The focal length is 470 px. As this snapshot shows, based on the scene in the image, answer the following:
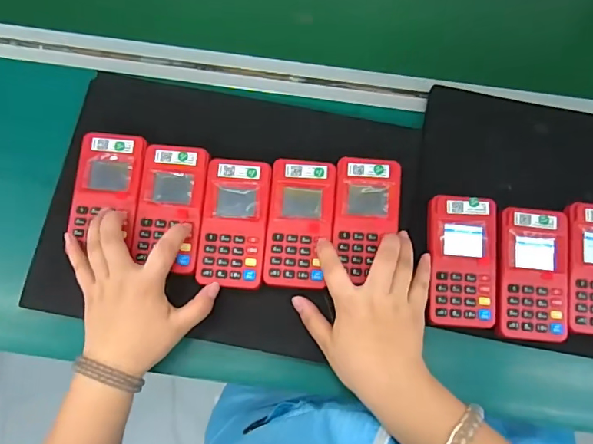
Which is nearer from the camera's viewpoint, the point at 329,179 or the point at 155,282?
the point at 155,282

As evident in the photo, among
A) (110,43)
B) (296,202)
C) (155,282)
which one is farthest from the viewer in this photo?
(110,43)

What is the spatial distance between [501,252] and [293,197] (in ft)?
0.66

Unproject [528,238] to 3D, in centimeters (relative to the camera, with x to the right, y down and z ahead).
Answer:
(21.7, 1.6, 43.5)

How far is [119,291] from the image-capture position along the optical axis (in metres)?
0.40

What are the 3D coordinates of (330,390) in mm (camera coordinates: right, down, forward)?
(32, 161, 436)

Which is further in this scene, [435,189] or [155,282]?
[435,189]

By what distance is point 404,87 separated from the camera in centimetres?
51.9

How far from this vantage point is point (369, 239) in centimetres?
43.8

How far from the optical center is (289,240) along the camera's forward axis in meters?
0.44

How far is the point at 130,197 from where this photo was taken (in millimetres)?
447

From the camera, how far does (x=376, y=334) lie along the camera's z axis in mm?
378

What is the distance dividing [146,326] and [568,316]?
37.6 centimetres

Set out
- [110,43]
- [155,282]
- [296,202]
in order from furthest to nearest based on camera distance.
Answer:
[110,43] > [296,202] > [155,282]

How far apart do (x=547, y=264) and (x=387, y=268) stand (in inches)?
6.18

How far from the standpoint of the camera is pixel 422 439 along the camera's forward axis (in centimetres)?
34.9

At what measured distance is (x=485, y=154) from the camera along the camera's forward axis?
1.551 ft

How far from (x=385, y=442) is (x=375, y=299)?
0.11 metres

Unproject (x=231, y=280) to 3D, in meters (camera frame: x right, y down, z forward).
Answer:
(-0.060, 0.054, 0.430)

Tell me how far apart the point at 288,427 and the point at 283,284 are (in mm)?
128

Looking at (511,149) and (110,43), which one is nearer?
(511,149)

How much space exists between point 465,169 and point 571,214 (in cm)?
10.5

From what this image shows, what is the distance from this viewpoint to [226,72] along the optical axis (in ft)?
1.72
